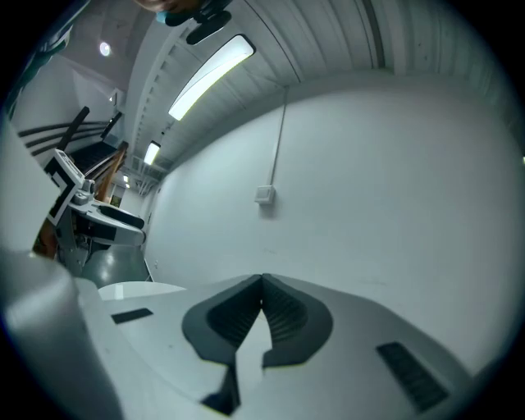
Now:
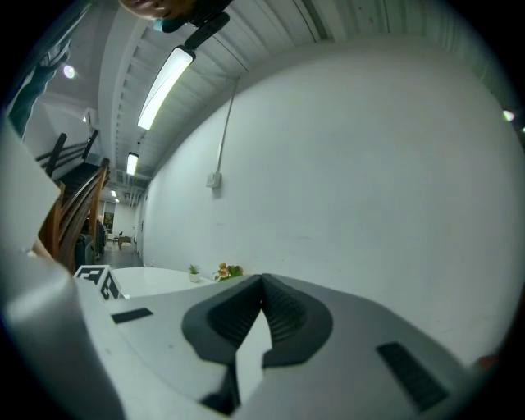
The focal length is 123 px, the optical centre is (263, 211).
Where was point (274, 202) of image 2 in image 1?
[352, 240]
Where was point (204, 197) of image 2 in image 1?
[249, 212]
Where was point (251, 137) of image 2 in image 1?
[318, 157]
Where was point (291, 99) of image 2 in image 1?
[364, 127]
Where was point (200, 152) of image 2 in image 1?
[240, 157]
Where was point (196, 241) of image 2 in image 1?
[229, 261]
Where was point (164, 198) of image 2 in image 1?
[183, 197]
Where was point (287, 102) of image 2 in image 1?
[360, 129]
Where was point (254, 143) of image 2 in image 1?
[324, 166]
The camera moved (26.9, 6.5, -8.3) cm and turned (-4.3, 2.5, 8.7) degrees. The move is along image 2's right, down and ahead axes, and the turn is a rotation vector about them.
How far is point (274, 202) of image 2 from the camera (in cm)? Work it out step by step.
Match in image 1: (352, 240)
Lens distortion: too large to triangulate
Depth: about 48.4 cm
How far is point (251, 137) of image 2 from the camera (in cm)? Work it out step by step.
Match in image 1: (318, 157)
Lens distortion: too large to triangulate
Depth: about 62.1 cm
